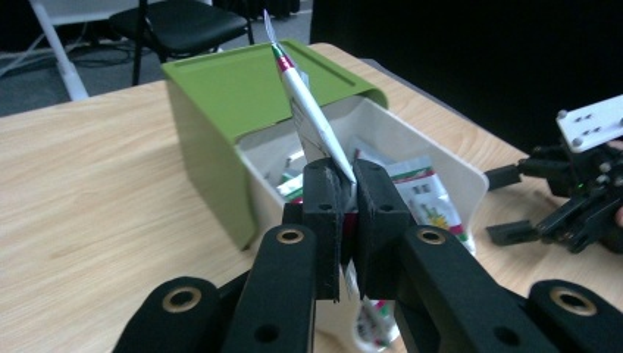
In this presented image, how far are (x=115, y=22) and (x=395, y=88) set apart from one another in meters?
0.977

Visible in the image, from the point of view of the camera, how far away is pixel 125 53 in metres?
1.715

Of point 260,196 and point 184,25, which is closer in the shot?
point 260,196

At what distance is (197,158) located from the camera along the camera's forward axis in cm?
28.3

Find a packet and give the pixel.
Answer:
[309, 111]

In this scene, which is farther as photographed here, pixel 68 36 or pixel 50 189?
pixel 68 36

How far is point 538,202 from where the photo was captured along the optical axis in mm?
375

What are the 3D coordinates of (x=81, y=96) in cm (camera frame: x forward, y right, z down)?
(137.7, -100.2, -35.0)

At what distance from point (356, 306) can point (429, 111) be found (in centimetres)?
40.4

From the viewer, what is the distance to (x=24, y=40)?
5.219 feet

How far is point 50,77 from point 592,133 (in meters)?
1.992

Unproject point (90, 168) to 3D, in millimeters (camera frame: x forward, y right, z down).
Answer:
(345, -241, -9)

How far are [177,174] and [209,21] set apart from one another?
0.944 meters

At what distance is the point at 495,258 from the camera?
0.312 m

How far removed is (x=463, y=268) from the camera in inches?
2.43

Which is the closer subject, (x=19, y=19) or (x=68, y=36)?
(x=19, y=19)

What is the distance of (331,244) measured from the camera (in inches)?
3.17

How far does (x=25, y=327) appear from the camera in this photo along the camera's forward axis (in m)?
0.230
